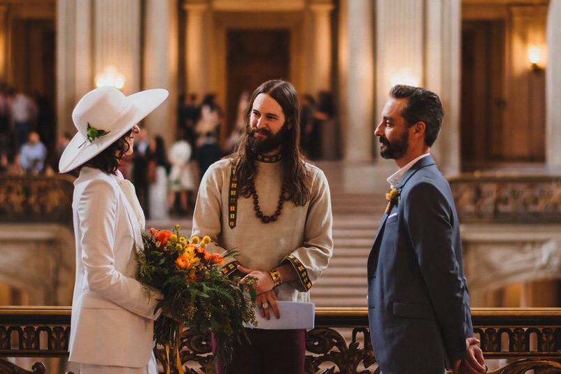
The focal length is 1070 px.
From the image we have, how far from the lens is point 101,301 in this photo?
14.0 ft

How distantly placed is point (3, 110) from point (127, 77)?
2789 millimetres

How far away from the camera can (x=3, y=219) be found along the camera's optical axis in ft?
57.0

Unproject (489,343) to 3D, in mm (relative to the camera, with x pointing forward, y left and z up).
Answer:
(5000, -968, -725)

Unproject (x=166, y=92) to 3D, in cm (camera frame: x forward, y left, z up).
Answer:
(456, 49, 41)

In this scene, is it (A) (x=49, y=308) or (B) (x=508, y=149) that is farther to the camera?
(B) (x=508, y=149)

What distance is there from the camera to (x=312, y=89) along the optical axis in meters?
25.6

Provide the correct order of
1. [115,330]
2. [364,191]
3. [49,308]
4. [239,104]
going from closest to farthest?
[115,330] → [49,308] → [364,191] → [239,104]

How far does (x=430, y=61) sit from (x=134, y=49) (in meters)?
5.80

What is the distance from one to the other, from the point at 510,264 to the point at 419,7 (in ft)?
19.1

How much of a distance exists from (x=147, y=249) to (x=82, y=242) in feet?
0.87

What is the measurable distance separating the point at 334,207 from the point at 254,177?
14.0m

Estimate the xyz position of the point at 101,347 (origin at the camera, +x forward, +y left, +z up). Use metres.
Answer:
(4.25, 0.71, -0.64)

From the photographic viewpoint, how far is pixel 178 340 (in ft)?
14.7

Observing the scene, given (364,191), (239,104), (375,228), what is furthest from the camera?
(239,104)

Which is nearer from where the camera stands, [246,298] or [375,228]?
[246,298]

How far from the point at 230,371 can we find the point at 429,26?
675 inches

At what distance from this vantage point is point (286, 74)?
2728 cm

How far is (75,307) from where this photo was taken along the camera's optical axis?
14.3 feet

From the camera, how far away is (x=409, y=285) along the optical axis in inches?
163

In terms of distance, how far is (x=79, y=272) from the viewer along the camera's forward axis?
440 centimetres

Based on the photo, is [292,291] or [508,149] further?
[508,149]

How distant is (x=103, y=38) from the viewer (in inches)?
808
